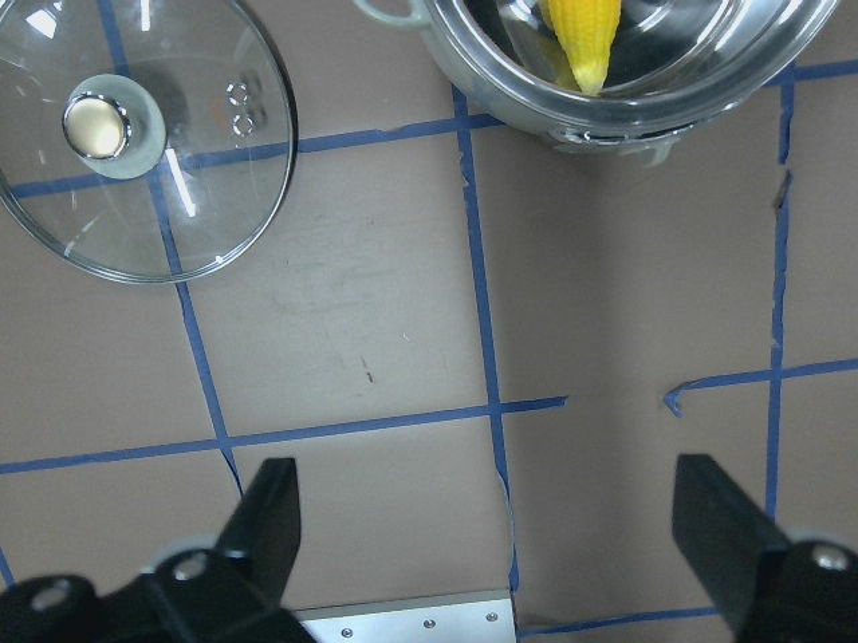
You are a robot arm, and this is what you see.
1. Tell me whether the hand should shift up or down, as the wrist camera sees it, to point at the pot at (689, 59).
up
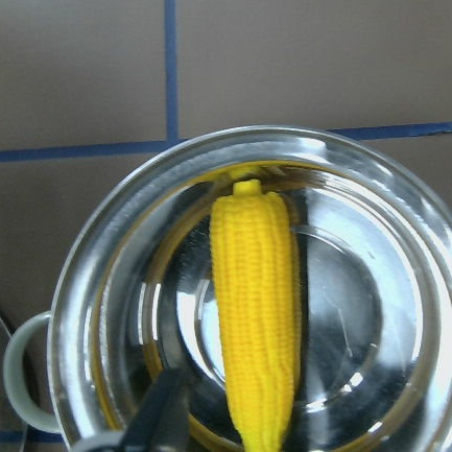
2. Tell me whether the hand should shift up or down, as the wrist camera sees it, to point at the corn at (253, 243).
up
